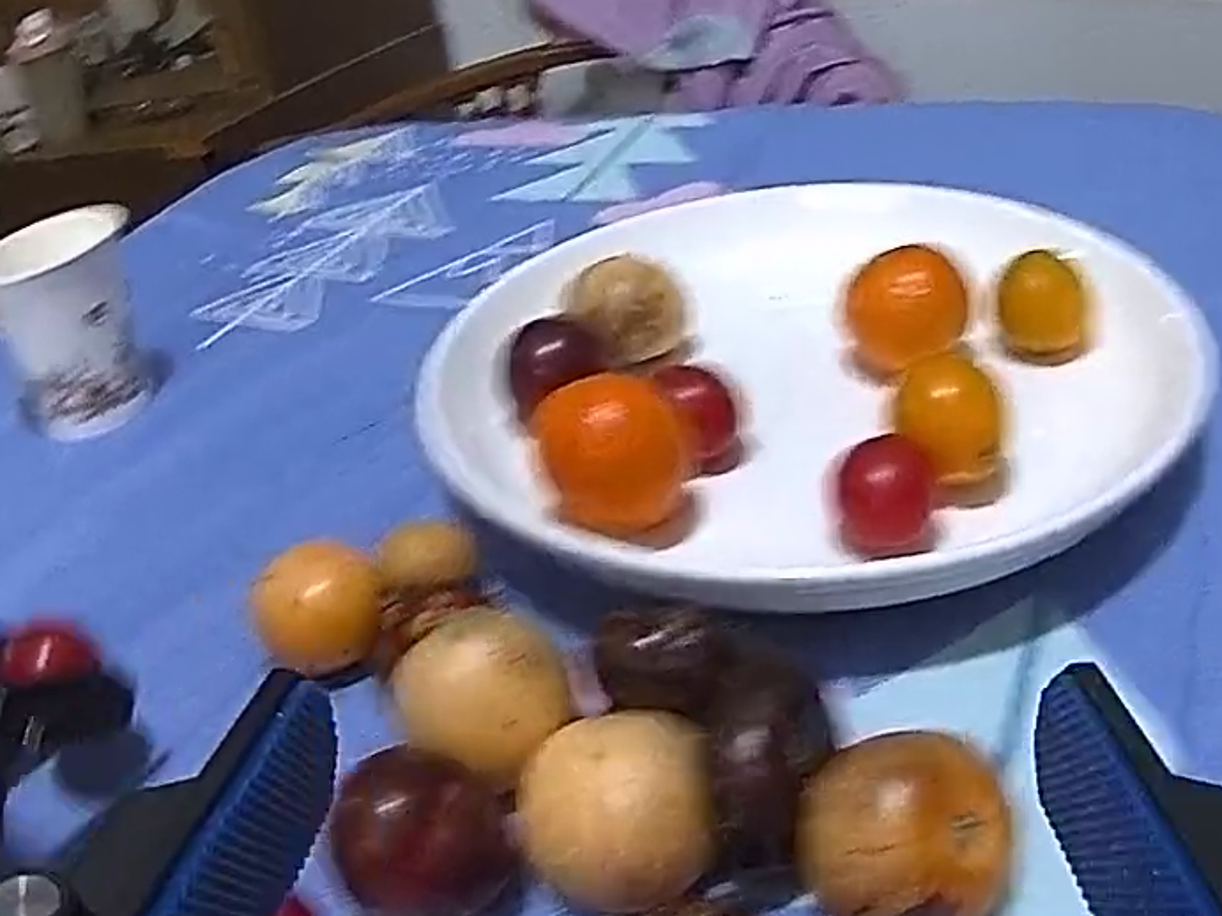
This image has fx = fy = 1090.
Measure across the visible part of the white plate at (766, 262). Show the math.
Real size ≈ 24.5 cm
Opposite edges: (416, 418), (1216, 378)
Size in the image = √((1216 - 416)² + (418 - 378)²) = 801 px
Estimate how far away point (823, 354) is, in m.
0.396
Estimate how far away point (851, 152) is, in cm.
58.4
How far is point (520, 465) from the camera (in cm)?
34.5
